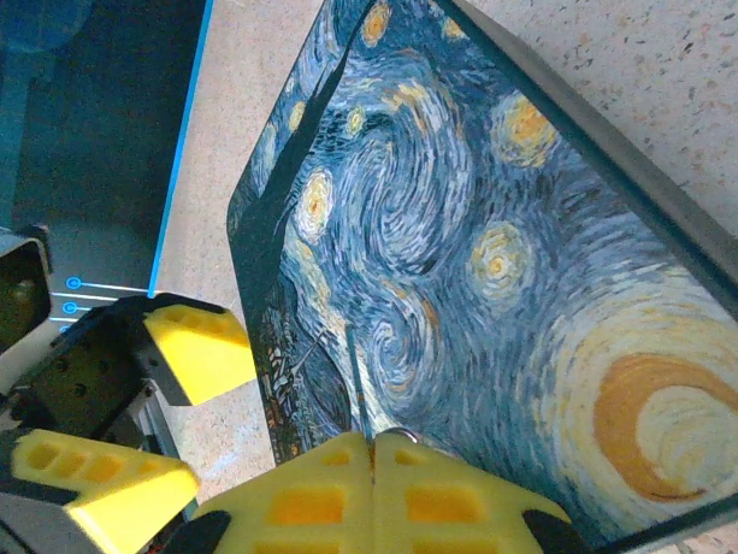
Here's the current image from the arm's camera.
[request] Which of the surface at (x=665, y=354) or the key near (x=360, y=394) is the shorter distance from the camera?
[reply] That's the surface at (x=665, y=354).
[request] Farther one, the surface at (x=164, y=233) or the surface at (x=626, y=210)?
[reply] It's the surface at (x=164, y=233).
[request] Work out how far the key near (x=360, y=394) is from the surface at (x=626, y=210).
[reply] About 0.074 meters apart.
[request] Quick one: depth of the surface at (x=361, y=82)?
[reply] 0.133 meters.
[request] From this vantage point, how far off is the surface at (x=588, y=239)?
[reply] Depth: 0.075 meters.
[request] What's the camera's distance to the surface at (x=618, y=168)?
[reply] Maybe 0.074 meters.
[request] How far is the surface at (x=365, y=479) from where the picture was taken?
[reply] Somewhere near 0.072 meters.
